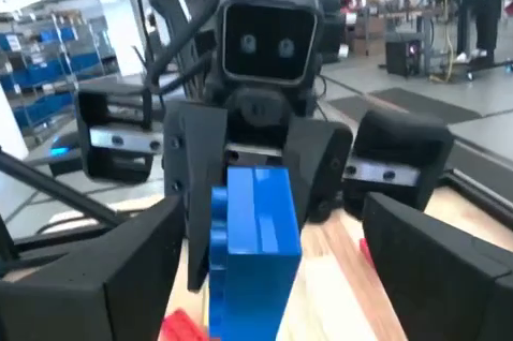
Give the lateral move that would center the gripper on the blue block at (254, 249). Answer in cm. Answer in JSON. Use signs: + is right.
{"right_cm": -0.7}
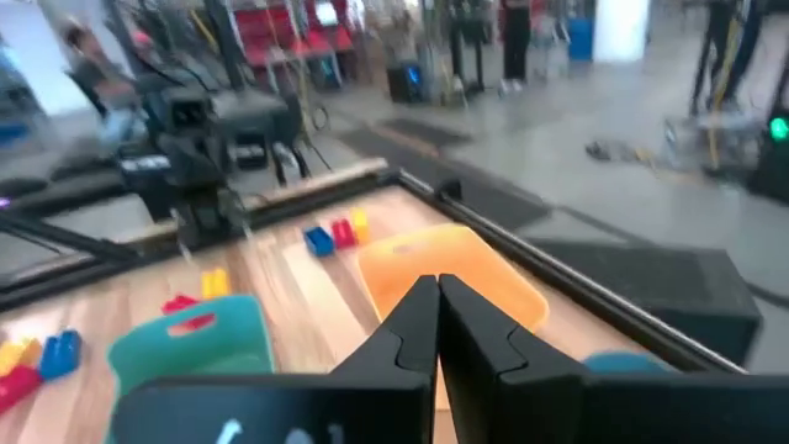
Give the lateral move that would center the gripper on the teal bin at (226, 349). Answer in cm. Answer in JSON. Count right as positive.
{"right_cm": -20.3}
